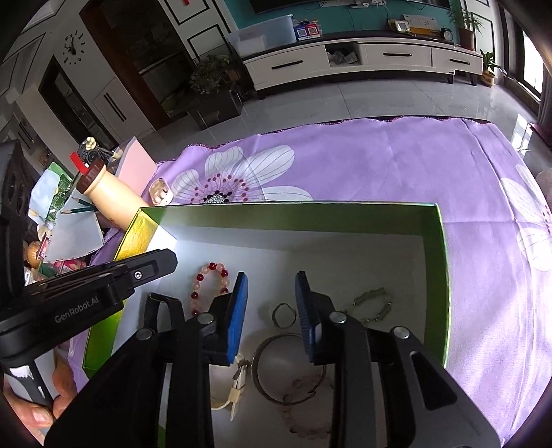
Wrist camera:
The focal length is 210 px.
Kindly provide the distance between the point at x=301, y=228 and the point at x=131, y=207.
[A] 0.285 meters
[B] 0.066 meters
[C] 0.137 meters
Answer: A
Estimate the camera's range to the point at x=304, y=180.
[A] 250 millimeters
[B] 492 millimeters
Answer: A
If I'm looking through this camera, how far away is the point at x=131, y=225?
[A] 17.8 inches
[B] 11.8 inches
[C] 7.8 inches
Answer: C
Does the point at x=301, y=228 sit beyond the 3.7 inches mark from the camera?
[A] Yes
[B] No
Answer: A
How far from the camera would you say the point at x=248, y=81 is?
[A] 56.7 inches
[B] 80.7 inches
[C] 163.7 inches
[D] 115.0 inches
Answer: A
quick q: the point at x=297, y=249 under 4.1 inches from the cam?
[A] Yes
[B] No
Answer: B
